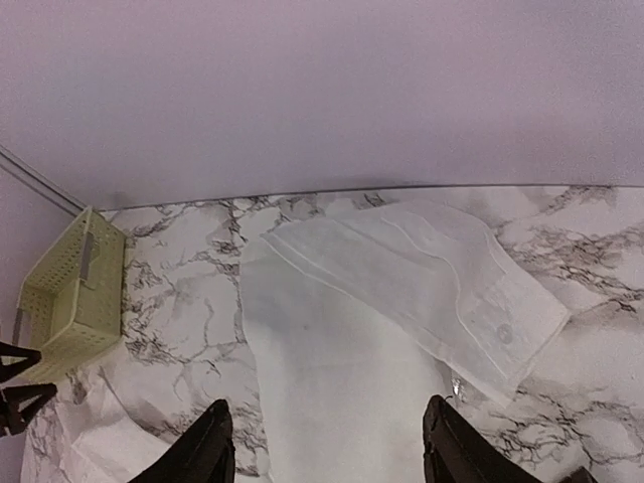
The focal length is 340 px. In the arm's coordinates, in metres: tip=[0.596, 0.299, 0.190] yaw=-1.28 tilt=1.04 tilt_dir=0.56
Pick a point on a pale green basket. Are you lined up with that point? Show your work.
Pale green basket: at (76, 322)
Going straight down, the gripper lands at: (420, 416)
Error right in the picture ≈ -0.366 m
Error up in the picture ≈ 0.090 m
Picture right, in the arm's axes = (cos(yaw), sin(yaw)) = (cos(-1.28), sin(-1.28)) = (0.287, -0.958)
Picture up, in the arm's axes = (-sin(yaw), cos(yaw)) = (0.958, 0.287)
Move = error right * picture right + error up * picture up = -0.366 * (0.287, -0.958) + 0.090 * (0.958, 0.287) = (-0.019, 0.376) m
Target = tip + move = (0.596, 0.299) + (-0.019, 0.376) = (0.577, 0.675) m
Distance to move = sqrt((-0.019)^2 + 0.376^2) = 0.376 m
Lined up (within 0.02 m)? 0.376 >= 0.02, so no
